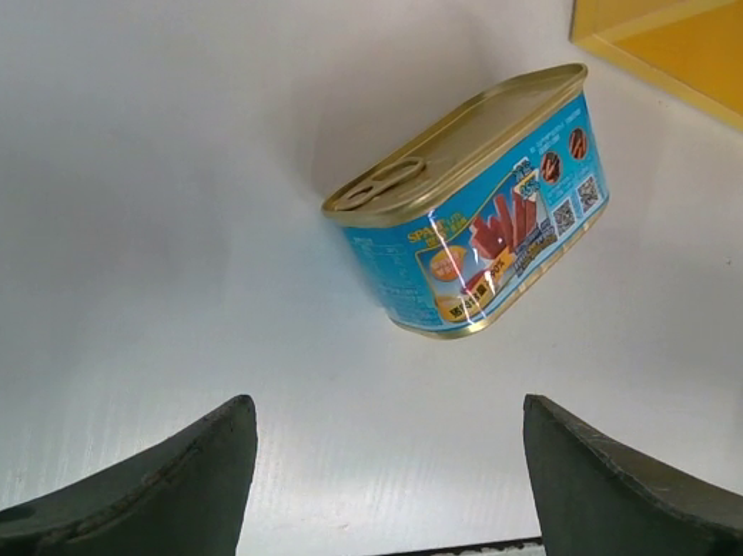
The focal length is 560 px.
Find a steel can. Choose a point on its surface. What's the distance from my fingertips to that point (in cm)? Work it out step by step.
Where the fingertips would meet: pixel (388, 412), depth ≈ 14.9 cm
Steel can: pixel (459, 220), depth ≈ 16.4 cm
Forward = object depth - fingertip depth = 16.4 - 14.9 = 1.5 cm
Right of the fingertips ≈ 2.1 cm
Down from the fingertips ≈ -5.5 cm
Straight-line distance = √(forward² + right² + down²) = √(1.5² + 2.1² + (-5.5)²) = 6.1 cm
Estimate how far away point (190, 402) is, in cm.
17.9
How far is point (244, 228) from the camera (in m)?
0.181
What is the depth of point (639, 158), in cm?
29.3
